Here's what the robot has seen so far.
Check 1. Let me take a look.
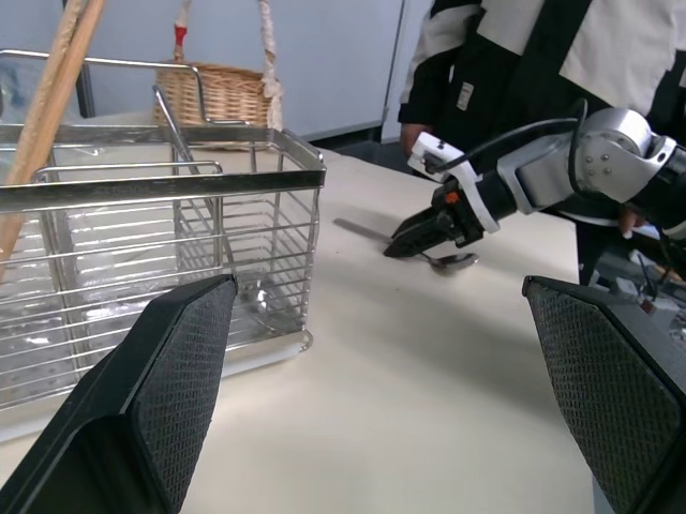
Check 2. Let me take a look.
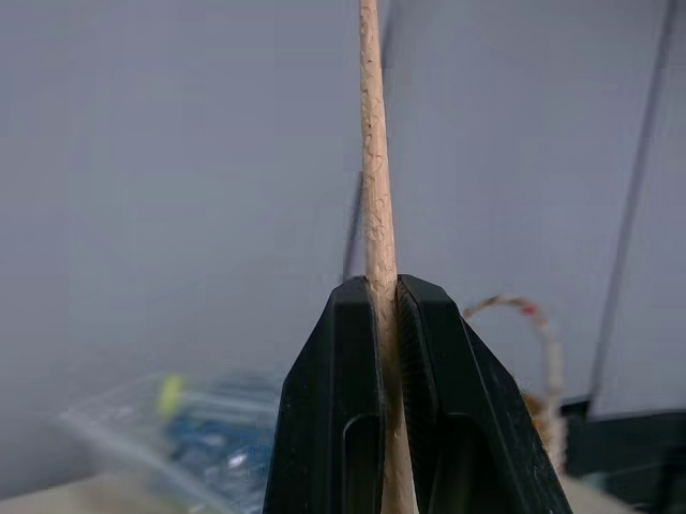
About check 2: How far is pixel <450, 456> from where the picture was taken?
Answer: approx. 60 millimetres
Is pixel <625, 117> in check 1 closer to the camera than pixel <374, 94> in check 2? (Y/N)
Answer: N
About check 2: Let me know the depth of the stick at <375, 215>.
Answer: approx. 98 millimetres
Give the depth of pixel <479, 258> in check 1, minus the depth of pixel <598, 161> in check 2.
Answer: -352 millimetres
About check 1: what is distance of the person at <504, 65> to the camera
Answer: approx. 730 millimetres
